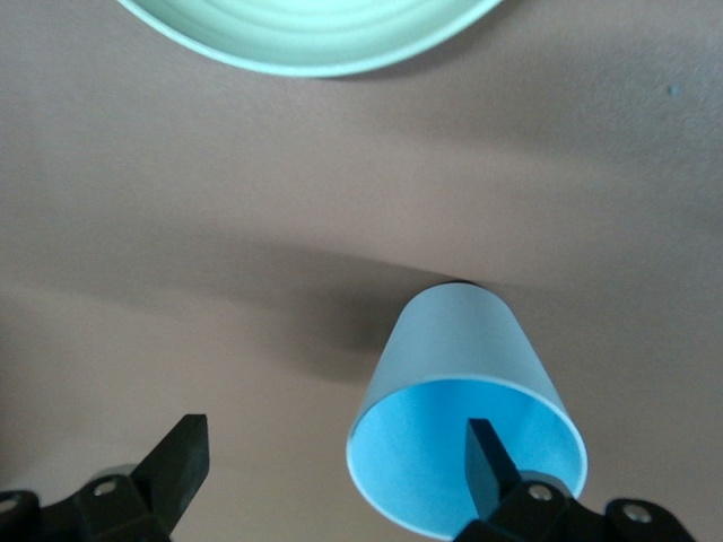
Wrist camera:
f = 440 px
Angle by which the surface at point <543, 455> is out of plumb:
2°
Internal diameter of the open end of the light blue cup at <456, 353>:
70 millimeters
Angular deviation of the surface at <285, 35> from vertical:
48°
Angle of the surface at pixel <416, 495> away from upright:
5°
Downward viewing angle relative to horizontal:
63°
